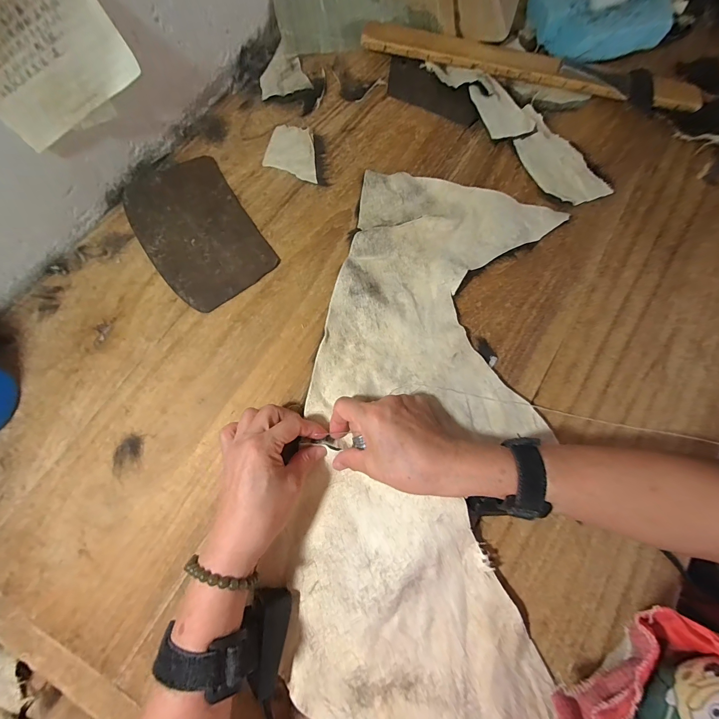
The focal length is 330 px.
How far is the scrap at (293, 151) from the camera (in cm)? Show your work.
Edges: (298, 127), (298, 179)
Physical size ≈ 7.2 cm
Apparent size = 179 - 127 = 52 px
Depth = focal length · physical size / apparent size = 330 · 7.2 / 52 = 45.7 cm
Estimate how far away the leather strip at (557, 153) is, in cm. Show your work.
Edges: (523, 108), (609, 195)
Physical size ≈ 16.9 cm
Apparent size = √((609 - 523)² + (195 - 108)²) = 122 px
Depth = focal length · physical size / apparent size = 330 · 16.9 / 122 = 45.7 cm
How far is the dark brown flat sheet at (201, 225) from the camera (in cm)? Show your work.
Edges: (147, 169), (232, 298)
Physical size ≈ 19.7 cm
Apparent size = √((232 - 147)² + (298 - 169)²) = 154 px
Depth = focal length · physical size / apparent size = 330 · 19.7 / 154 = 42.2 cm
